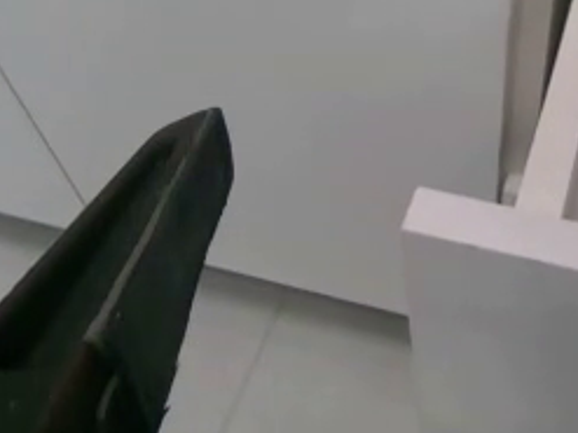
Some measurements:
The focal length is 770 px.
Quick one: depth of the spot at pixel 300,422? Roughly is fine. About 65cm.
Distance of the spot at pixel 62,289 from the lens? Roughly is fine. About 9cm.
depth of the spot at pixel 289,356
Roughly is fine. About 68cm.
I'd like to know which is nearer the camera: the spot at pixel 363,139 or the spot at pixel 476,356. The spot at pixel 476,356.
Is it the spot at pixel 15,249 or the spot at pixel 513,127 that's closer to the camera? The spot at pixel 513,127.
